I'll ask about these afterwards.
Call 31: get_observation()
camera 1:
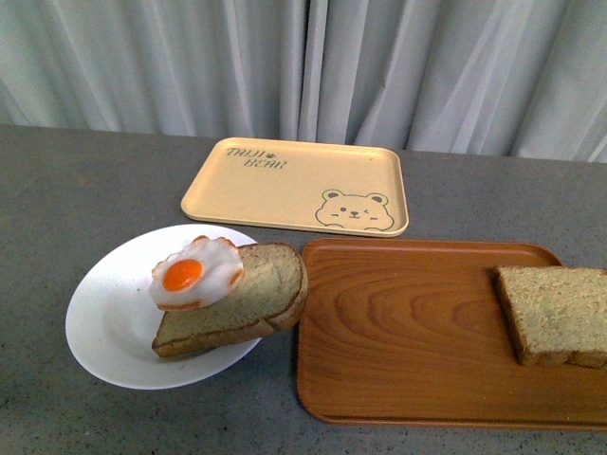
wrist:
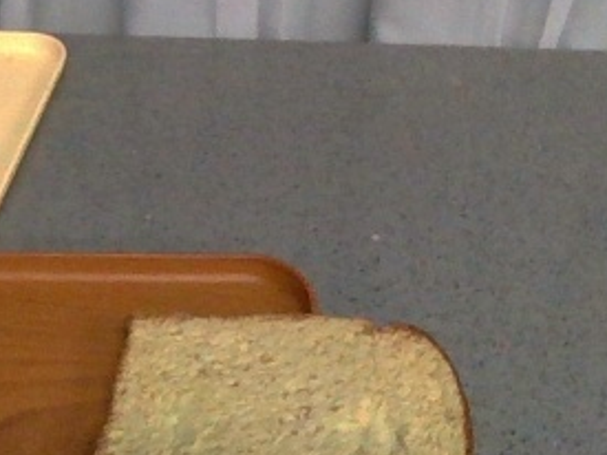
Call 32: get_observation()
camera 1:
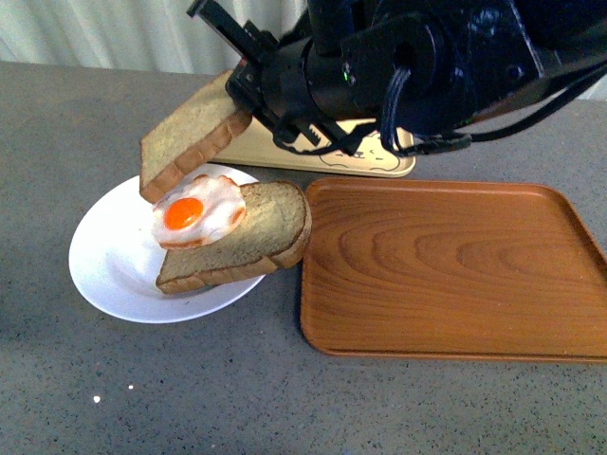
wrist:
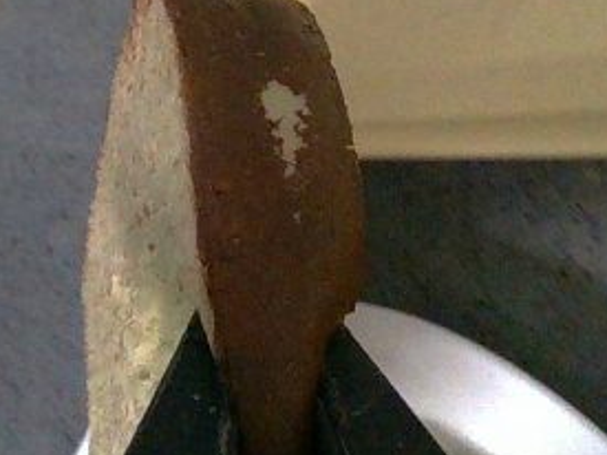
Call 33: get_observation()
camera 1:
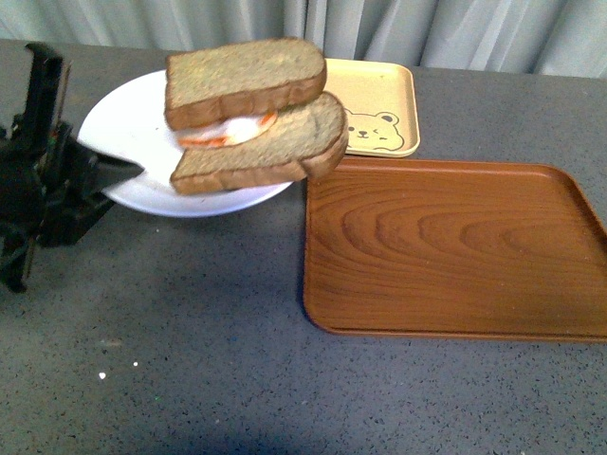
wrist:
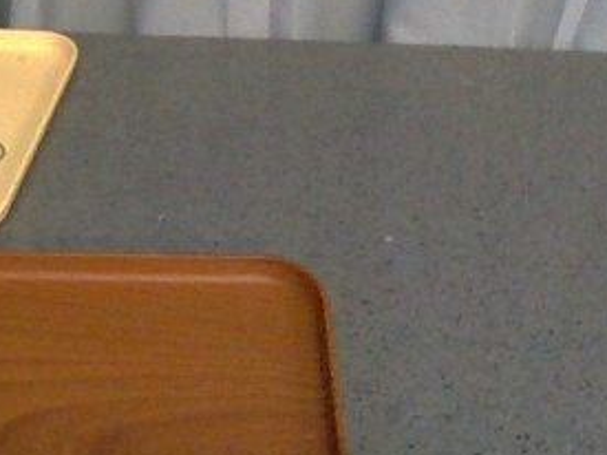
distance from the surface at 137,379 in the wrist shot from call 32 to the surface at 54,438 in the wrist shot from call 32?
8.3 inches.
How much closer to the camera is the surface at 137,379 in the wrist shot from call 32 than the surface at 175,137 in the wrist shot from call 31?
17.1 inches.
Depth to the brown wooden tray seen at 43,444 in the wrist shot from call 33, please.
14.6 inches.
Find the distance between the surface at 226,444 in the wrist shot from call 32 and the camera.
3.0 inches.
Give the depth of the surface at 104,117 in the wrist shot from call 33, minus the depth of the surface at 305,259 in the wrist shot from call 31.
3.4 inches.
